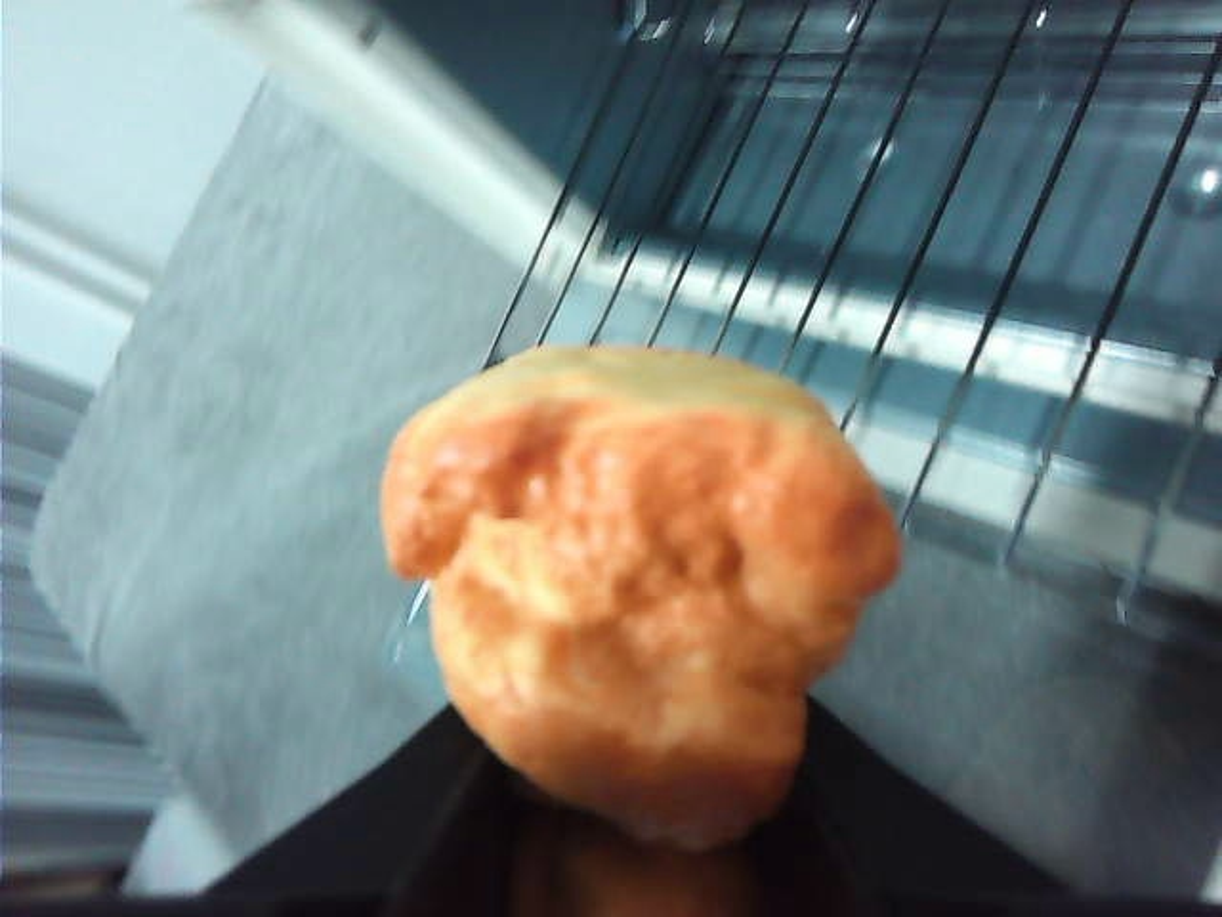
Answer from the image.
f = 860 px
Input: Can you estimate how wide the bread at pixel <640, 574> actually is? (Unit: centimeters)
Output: Probably around 4.5 cm.
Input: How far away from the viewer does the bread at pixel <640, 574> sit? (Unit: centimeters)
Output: It's roughly 7.2 cm from the lens.
